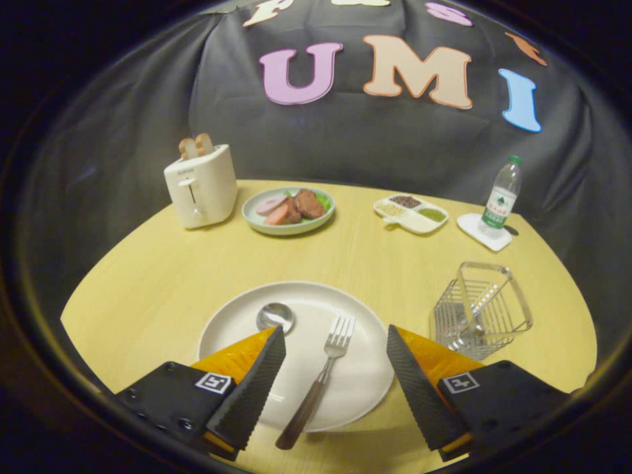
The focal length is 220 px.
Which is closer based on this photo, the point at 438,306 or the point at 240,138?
the point at 438,306

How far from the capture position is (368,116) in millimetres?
545

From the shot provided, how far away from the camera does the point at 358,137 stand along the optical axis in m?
0.598

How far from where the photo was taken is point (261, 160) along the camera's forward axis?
75.0cm

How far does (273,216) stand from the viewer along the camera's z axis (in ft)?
1.451

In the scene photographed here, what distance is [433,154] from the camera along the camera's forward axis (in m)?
0.548

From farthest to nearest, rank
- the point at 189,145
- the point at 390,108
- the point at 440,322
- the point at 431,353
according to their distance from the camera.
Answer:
the point at 390,108
the point at 189,145
the point at 440,322
the point at 431,353

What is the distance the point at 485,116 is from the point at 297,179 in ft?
2.288

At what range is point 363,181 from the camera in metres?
0.687

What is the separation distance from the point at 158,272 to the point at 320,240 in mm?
345

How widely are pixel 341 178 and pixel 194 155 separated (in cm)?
47.1

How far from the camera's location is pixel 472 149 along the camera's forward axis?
48.5 cm

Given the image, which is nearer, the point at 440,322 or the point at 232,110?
the point at 440,322

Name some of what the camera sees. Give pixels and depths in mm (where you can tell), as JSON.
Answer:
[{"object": "counter", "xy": [148, 290]}, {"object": "white plate", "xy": [359, 388], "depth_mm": 166}, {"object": "white coaster", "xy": [484, 231], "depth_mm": 385}]

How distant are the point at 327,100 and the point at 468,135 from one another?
453 millimetres

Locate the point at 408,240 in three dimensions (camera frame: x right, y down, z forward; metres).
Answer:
(0.181, 0.007, 0.396)

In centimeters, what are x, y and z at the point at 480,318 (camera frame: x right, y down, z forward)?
(22.8, 13.1, 21.7)

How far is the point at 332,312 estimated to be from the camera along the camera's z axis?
0.847 feet
